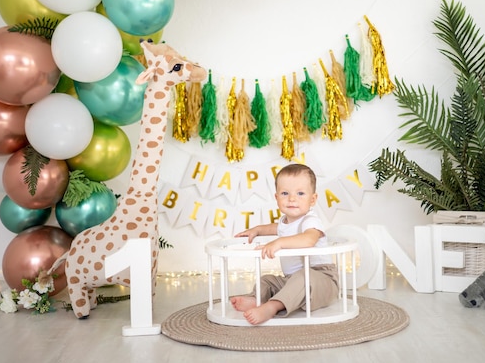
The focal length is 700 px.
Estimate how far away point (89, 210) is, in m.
2.869
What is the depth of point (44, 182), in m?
2.783
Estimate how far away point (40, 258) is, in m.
2.846
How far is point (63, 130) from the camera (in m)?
2.682
